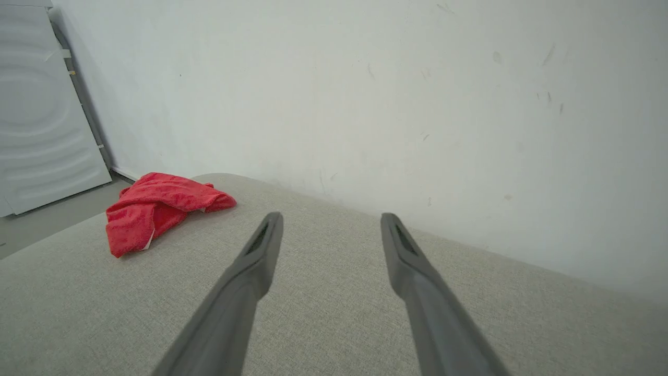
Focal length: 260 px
Measured from the camera, is pixel [380, 361] farther than pixel [63, 210]? (yes/no)
=> No.
the camera and pixel [334, 230] less than 60 centimetres apart? (yes/no)
=> Yes.
From the viewpoint of this shot, is pixel [81, 252] under 30 centimetres away? (yes/no)
=> No.
Please estimate how far pixel [81, 252] lies from pixel [322, 80]. In cm, please.
=> 50.2 centimetres.
Verify: pixel [322, 80] has smaller depth from the camera than pixel [201, 262]. (yes/no)
=> No.
Please tell me the depth of pixel [48, 103] as seen from the camera. In cm, please.
=> 113.0 centimetres.
Distance of pixel [334, 230] relative to pixel [380, 361], in cm?
=> 20.6 centimetres.
How far is it from pixel [48, 103] over to pixel [63, 210], in cm?
=> 51.5 centimetres.
